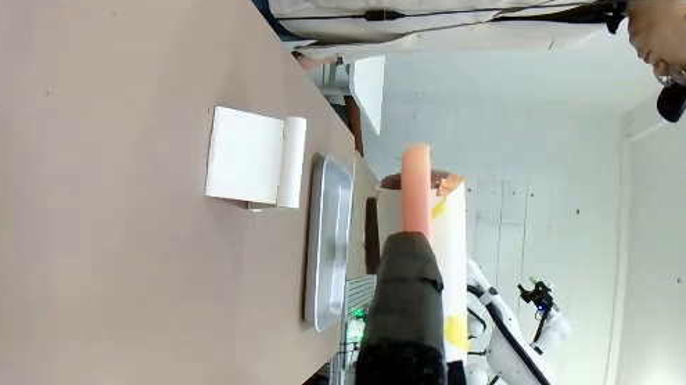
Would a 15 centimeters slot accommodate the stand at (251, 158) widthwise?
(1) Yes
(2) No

(1)

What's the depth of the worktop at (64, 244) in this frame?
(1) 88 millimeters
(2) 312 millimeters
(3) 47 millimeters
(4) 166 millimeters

(2)

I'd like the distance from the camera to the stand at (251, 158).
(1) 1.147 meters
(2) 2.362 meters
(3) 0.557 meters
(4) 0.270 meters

(3)

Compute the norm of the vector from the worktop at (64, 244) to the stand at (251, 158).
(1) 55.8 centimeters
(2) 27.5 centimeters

(2)

